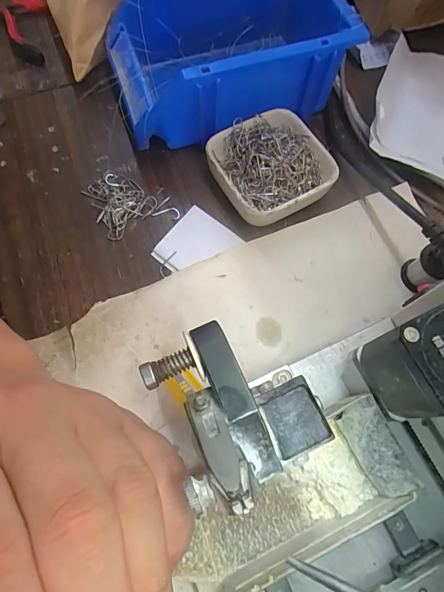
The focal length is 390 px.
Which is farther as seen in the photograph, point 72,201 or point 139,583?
point 72,201

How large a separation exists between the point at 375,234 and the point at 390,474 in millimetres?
172

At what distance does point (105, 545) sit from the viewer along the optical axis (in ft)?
0.326

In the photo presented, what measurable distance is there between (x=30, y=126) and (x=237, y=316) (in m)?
0.247

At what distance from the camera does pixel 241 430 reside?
13.2 cm

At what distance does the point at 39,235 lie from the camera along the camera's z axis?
0.973ft

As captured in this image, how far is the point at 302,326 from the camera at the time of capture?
0.276 m

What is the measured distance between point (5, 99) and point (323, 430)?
37.6 cm

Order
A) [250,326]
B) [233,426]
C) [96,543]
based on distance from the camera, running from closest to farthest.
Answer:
[96,543] < [233,426] < [250,326]

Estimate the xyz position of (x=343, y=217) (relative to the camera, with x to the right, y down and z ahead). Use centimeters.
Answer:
(9.6, -6.2, 30.2)

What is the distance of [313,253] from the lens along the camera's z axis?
29.1 centimetres

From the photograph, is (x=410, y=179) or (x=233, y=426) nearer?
(x=233, y=426)

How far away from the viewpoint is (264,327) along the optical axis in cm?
27.4

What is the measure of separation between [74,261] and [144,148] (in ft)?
0.340

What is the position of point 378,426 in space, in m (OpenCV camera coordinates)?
(0.083, 0.069, 0.209)

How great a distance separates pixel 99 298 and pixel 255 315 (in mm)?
113

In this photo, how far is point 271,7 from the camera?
0.337 metres

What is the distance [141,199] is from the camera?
1.008 ft

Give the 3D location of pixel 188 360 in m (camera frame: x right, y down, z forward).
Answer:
(-0.012, 0.023, 0.143)

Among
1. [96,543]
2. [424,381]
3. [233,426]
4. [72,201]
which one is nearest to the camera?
[96,543]

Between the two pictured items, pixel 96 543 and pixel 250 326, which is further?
pixel 250 326

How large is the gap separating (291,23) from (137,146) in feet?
0.635

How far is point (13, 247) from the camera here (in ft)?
0.957
